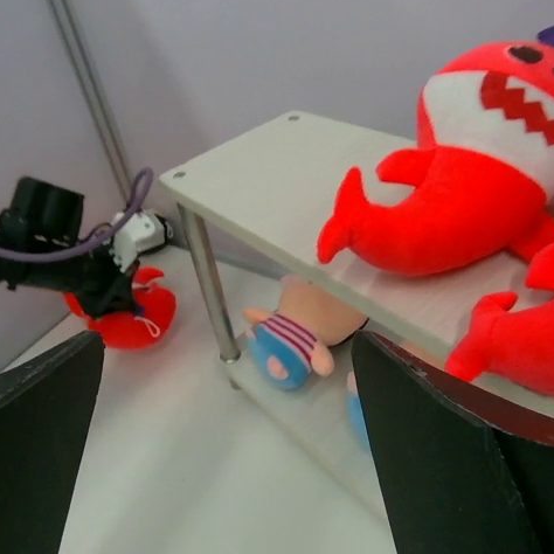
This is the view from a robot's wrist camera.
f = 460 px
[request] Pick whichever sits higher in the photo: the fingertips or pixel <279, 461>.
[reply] the fingertips
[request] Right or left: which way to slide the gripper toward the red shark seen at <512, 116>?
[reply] right
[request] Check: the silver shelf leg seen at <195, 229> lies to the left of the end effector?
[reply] yes
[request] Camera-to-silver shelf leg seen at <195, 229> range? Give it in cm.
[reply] approximately 50.1 cm
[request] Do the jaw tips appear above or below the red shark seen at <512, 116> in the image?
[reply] below
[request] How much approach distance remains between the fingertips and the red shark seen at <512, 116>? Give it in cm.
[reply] approximately 16.4 cm
